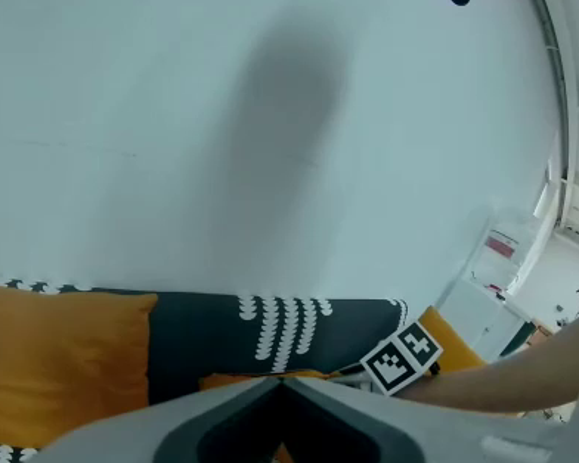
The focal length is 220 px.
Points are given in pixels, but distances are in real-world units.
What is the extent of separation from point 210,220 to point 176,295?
19.5 cm

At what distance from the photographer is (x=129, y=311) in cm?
31.2

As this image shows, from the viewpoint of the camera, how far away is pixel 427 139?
0.64 m

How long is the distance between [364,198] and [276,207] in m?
0.26

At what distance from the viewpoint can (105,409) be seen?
240 millimetres

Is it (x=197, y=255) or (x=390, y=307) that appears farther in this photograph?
(x=390, y=307)

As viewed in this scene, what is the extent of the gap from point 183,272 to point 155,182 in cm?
20.7

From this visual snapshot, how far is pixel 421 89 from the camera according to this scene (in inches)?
22.06

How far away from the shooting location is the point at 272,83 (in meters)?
0.41

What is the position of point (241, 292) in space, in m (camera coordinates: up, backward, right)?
(-0.159, -0.555, -0.125)

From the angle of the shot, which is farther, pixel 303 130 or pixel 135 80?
pixel 303 130

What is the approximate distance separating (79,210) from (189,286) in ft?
0.95

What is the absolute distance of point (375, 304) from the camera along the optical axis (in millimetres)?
805

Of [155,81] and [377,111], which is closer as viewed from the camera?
[155,81]

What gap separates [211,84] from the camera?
367mm

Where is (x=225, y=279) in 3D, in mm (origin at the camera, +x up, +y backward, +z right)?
(-116, -521, -158)

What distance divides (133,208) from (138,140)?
0.13m

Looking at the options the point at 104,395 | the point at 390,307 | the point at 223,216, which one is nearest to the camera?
the point at 104,395

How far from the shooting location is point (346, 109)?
0.50m

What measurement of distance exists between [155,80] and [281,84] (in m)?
0.23

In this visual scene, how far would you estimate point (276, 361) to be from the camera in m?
0.57

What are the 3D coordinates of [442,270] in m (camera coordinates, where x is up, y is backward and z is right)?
(-0.179, -1.017, 0.789)

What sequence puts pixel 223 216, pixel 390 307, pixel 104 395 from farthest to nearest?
pixel 390 307 → pixel 223 216 → pixel 104 395
